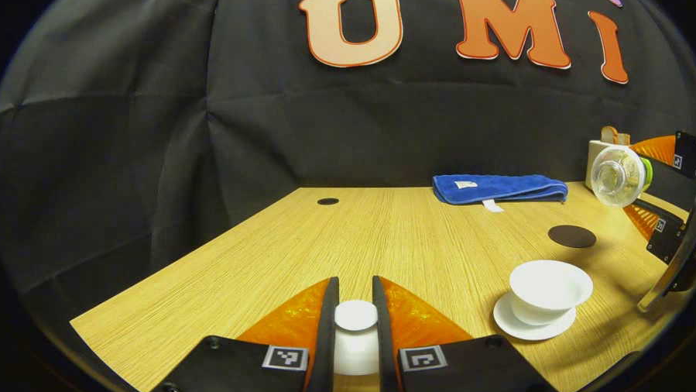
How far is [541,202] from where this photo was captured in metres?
0.498

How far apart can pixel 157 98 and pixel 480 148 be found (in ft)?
2.904

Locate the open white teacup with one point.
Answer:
(550,283)

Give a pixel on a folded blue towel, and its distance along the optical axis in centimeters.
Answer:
(500, 188), 56.6 centimeters

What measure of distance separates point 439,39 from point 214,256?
76.4cm

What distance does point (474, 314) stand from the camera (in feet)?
0.728

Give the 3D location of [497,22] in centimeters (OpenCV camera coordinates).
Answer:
(41.1, -52.6, 41.9)

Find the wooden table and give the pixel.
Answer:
[353,242]

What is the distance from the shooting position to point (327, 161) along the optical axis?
724 millimetres

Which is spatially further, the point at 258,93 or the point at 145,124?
the point at 258,93

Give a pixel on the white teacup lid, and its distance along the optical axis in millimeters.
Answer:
(356,316), 107 millimeters

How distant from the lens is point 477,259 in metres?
0.333

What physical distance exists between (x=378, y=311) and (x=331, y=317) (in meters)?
0.023

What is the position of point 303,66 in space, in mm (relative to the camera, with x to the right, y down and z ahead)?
(-127, -410, 599)

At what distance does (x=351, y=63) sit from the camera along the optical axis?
1.909 feet

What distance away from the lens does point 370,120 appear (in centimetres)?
64.6

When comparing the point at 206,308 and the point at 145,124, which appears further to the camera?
the point at 145,124

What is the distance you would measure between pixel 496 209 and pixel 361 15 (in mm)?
678

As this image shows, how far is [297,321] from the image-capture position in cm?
10.1

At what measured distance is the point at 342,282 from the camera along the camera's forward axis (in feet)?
1.027

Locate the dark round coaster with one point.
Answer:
(571, 237)

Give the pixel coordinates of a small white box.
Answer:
(592, 168)

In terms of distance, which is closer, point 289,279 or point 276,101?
point 289,279
